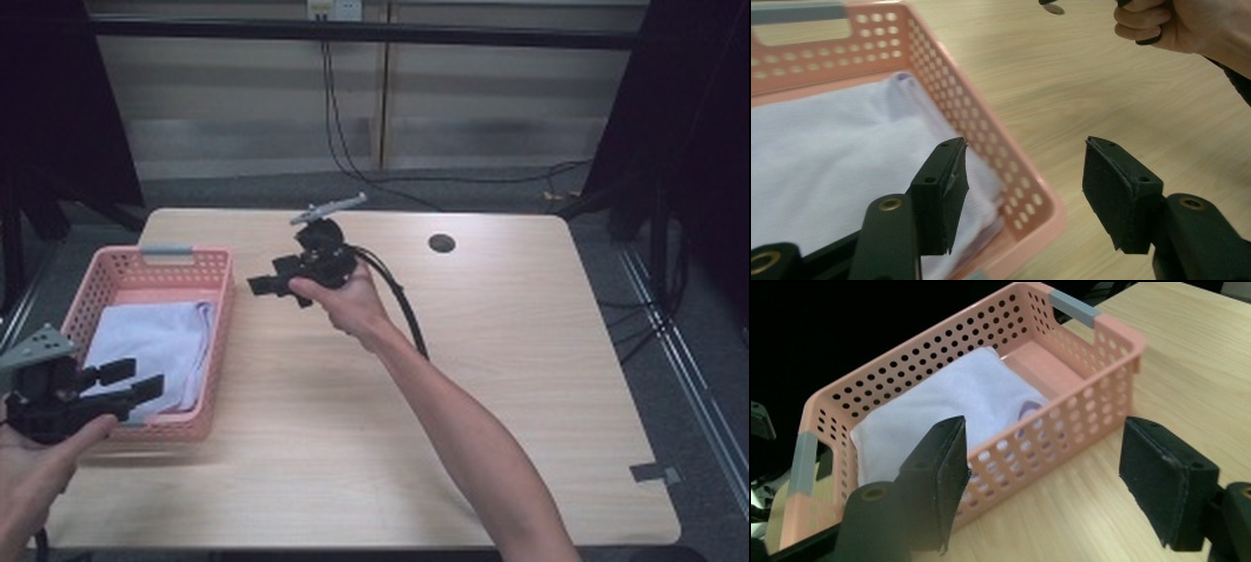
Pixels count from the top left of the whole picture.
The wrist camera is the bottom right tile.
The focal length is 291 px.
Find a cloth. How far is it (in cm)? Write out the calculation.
Position in the image: (957, 393)
Opposite edges: (859, 468), (1015, 373)
Apparent span = √((1015 − 859)² + (468 − 373)²) = 183 px
Physical span ≈ 19.7 cm
Depth = focal length × physical span / apparent span = 291 × 19.7 / 183 = 31.3 cm
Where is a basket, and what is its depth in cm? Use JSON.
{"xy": [1082, 393], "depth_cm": 21.0}
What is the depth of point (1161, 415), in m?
0.265
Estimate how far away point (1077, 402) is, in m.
0.218
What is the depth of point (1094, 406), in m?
0.230
